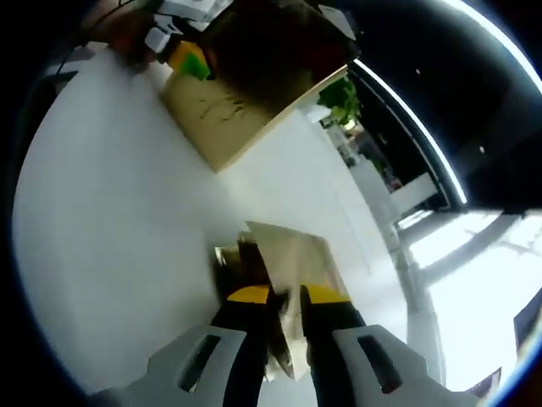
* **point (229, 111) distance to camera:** 13.5 centimetres
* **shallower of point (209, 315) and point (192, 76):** Point (209, 315)
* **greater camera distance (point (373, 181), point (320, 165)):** Point (373, 181)
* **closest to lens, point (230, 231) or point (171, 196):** Point (171, 196)
